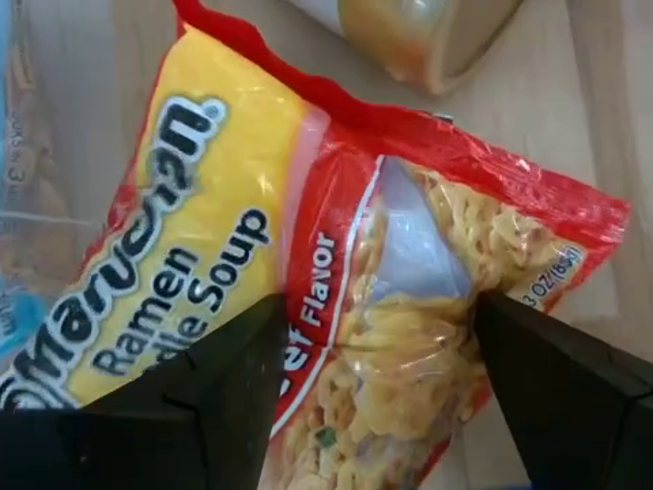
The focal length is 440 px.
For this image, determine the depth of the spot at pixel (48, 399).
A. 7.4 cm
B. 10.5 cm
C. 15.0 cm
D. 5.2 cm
B. 10.5 cm
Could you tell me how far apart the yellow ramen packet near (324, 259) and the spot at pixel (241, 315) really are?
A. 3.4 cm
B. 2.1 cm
B. 2.1 cm
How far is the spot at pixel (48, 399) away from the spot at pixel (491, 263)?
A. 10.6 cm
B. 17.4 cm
A. 10.6 cm
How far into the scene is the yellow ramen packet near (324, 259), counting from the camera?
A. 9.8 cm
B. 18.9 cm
A. 9.8 cm
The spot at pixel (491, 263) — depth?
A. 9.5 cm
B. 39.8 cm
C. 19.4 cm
A. 9.5 cm
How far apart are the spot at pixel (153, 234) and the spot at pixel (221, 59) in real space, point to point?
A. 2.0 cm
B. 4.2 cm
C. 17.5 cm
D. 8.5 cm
B. 4.2 cm
